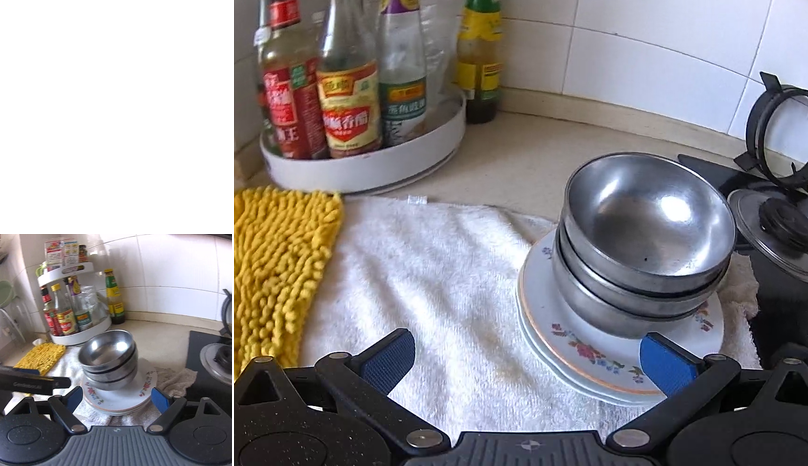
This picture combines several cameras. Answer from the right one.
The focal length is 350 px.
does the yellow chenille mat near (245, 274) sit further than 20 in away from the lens No.
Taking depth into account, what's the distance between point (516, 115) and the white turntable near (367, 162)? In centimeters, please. Approx. 31.2 cm.
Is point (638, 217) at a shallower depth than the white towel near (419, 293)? Yes.
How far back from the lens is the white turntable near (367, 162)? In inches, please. Approx. 13.3 in.
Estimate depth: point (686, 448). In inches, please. Approx. 2.0 in.
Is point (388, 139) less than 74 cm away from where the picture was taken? Yes.
